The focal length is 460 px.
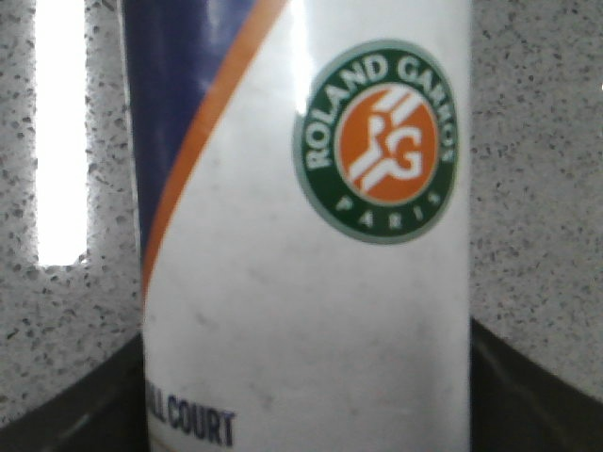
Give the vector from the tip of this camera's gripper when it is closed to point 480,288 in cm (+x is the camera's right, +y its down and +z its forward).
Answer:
(6.4, -0.5, 5.7)

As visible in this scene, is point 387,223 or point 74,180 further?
point 74,180

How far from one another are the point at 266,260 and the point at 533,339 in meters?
0.14

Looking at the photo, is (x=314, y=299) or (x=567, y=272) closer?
(x=314, y=299)

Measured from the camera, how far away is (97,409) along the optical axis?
0.251 feet

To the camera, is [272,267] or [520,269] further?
[520,269]

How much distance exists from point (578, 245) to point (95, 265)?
17.8 cm

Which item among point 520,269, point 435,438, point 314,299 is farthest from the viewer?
point 520,269

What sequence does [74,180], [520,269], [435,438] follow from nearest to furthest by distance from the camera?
[435,438]
[74,180]
[520,269]

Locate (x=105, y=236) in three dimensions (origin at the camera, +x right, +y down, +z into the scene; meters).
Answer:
(-0.057, 0.006, 0.137)

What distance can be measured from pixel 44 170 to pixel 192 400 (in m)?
0.09

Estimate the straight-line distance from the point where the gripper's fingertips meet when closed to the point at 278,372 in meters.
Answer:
0.03

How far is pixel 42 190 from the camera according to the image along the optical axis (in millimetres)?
133

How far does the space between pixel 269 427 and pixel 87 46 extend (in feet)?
0.38

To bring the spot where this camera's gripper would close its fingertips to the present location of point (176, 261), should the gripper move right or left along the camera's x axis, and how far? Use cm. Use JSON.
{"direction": "left", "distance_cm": 2.6}

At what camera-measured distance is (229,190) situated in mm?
82

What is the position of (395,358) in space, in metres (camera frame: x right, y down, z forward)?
(0.018, 0.027, 0.087)

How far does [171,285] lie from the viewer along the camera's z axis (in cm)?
8.8

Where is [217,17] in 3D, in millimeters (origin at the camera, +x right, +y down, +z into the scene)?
(-14, -34, 80)

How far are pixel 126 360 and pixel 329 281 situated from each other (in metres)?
0.05

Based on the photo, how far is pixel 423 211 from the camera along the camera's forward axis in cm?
8.7

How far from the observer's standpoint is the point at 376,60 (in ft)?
0.27

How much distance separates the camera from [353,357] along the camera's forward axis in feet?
0.28

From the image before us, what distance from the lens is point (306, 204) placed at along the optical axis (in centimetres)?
8.2

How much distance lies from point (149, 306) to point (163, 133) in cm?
3.4

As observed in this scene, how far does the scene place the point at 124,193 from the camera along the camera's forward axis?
5.46 inches

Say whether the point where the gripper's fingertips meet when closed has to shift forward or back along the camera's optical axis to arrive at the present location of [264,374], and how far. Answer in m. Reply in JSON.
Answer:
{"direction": "back", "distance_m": 0.033}
